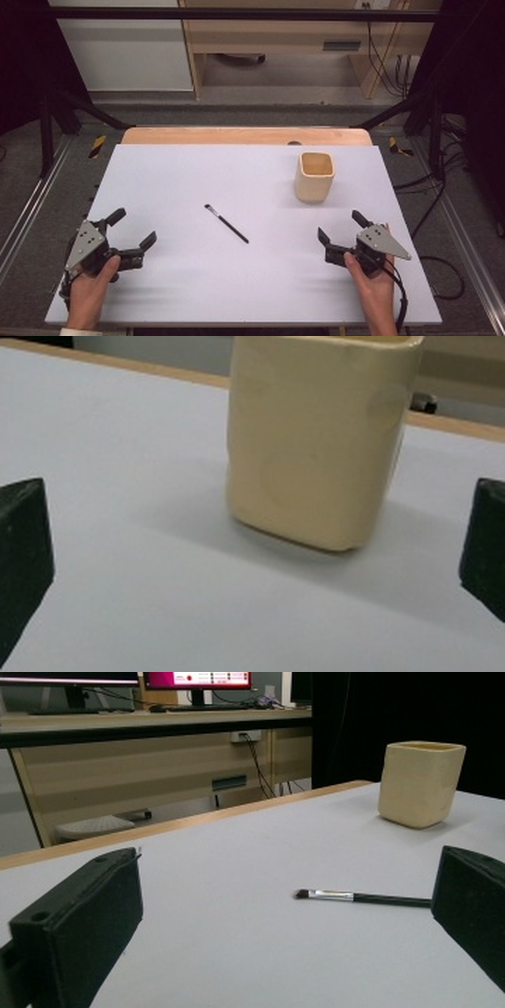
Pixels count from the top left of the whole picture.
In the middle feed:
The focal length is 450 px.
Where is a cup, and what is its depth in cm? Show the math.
Position in the image: (320, 421)
Opposite edges: (230, 402), (400, 441)
Apparent size = √((400 − 230)² + (441 − 402)²) = 174 px
True size ≈ 8.0 cm
Distance from the camera = focal length × true size ÷ apparent size = 450 × 8.0 ÷ 174 = 20.7 cm
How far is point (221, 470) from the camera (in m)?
0.304
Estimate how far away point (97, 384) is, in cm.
45.5
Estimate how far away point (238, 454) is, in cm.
22.5
